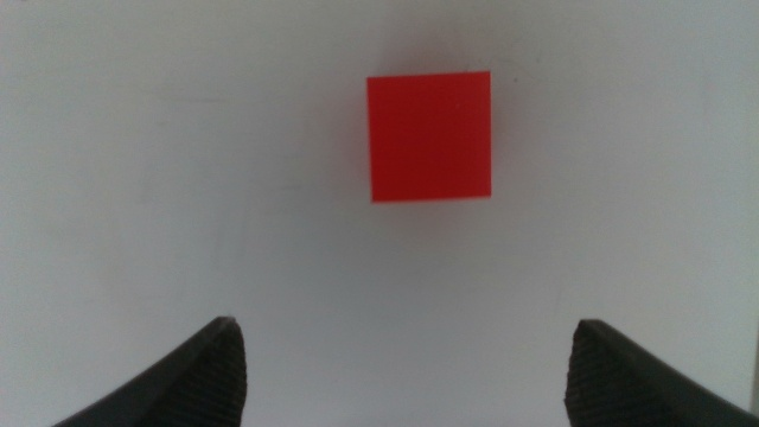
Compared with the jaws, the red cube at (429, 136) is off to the right.
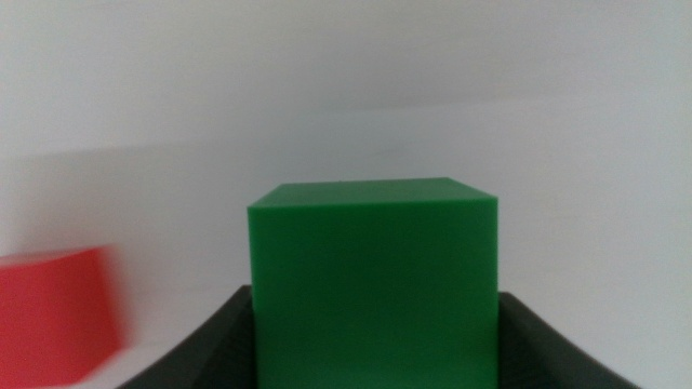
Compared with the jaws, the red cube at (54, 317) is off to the left.
